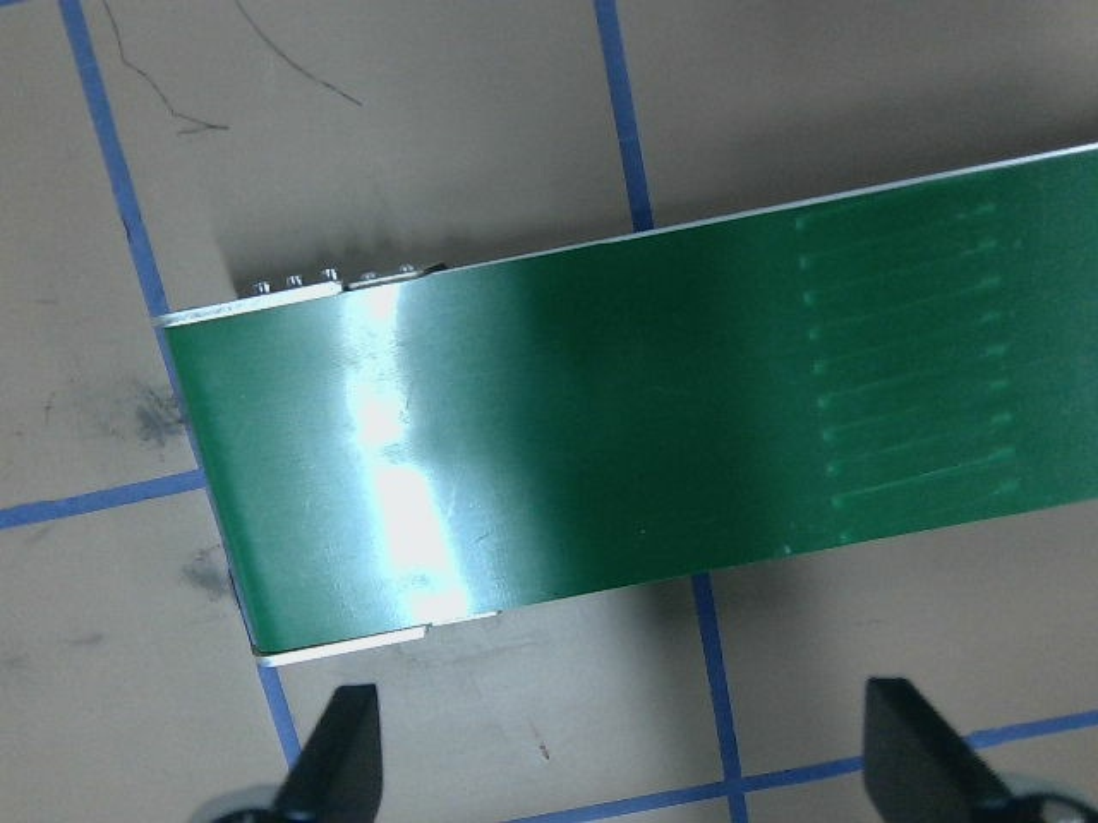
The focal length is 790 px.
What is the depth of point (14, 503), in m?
0.414
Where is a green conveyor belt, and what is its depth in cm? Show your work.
Pixel: (855, 367)
Endpoints: (630, 237), (694, 569)
Size in the image = sqrt((694 - 630)**2 + (569 - 237)**2) = 338 px
Physical size ~ 14.7 cm
Distance = focal length * physical size / size in the image = 790 * 14.7 / 338 = 34.4 cm
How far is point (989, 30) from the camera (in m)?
0.376
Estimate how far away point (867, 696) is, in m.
0.144
